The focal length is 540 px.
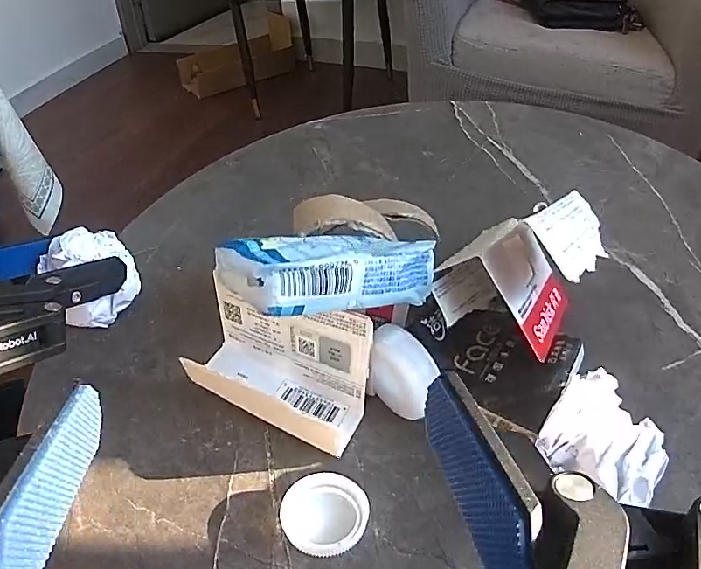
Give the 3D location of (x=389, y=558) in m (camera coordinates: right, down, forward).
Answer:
(0.017, 0.097, 0.173)

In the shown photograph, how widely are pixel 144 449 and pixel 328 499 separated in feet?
0.26

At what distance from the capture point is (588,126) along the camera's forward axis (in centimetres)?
38.4

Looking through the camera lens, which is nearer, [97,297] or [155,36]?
[97,297]

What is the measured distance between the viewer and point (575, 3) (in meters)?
1.00

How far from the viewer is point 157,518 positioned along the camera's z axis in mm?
183

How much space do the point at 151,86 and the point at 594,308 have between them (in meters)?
1.94

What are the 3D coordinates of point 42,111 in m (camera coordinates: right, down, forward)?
(-1.192, -0.672, 1.769)

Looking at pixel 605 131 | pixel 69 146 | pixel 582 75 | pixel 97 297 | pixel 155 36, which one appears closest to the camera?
pixel 97 297

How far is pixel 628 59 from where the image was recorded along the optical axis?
2.916ft

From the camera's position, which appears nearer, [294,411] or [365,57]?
[294,411]

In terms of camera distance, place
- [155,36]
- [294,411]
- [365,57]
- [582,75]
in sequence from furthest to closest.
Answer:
1. [155,36]
2. [365,57]
3. [582,75]
4. [294,411]

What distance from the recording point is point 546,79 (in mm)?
947

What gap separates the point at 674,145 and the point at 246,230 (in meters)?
0.99

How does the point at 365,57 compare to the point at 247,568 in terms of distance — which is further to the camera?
the point at 365,57

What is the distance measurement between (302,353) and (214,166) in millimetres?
199

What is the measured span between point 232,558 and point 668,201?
1.069 ft

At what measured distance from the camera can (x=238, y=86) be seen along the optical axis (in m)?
1.70

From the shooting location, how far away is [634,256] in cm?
27.7

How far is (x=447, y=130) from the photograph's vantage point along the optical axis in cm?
38.2

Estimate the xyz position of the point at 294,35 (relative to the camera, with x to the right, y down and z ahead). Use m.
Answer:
(-0.177, -0.867, 1.726)

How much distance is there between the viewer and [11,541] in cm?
6.5

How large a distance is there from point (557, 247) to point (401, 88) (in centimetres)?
153.6
